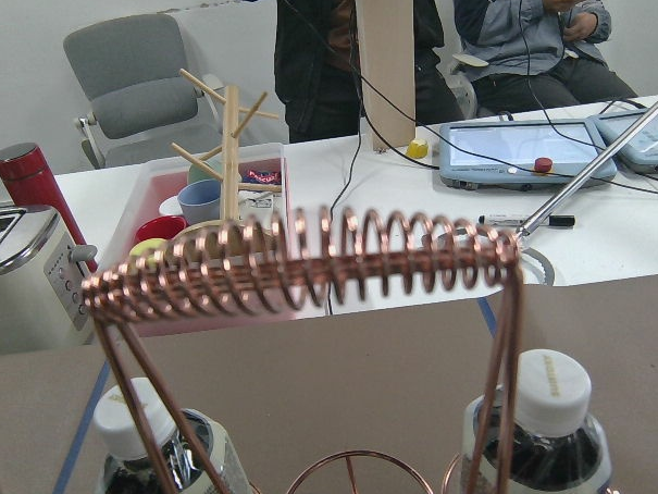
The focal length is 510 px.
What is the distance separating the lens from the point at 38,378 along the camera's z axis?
1.716ft

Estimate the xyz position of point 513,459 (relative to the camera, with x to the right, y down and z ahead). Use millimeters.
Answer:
(77, 89, 210)

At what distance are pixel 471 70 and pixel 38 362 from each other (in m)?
1.820

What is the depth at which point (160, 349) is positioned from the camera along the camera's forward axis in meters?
0.536

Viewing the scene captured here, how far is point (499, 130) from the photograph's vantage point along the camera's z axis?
102.7cm

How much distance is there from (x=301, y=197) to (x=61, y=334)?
0.482m

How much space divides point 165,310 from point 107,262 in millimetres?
580

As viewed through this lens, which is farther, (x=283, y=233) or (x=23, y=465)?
(x=23, y=465)

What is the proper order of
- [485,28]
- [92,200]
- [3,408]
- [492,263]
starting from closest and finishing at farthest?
1. [492,263]
2. [3,408]
3. [92,200]
4. [485,28]

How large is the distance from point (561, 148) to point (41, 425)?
910 mm

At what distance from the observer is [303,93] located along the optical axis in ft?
4.324

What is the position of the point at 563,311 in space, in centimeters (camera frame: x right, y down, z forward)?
(23.8, 6.6, 51.2)

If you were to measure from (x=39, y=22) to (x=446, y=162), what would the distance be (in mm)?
1871

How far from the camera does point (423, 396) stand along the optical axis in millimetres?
449

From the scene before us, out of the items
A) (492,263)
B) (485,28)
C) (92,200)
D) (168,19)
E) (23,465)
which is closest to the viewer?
(492,263)

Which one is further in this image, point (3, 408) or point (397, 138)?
point (397, 138)

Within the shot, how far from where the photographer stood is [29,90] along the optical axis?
215.2 cm

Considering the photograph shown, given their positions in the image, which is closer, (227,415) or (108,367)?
(227,415)

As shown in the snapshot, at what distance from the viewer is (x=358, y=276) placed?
12.5 centimetres

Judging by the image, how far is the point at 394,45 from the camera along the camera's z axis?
969 millimetres

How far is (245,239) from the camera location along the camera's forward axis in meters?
0.123

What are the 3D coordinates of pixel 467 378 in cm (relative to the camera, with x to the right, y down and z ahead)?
(12.6, 12.0, 46.0)

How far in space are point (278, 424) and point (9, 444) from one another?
0.823 ft
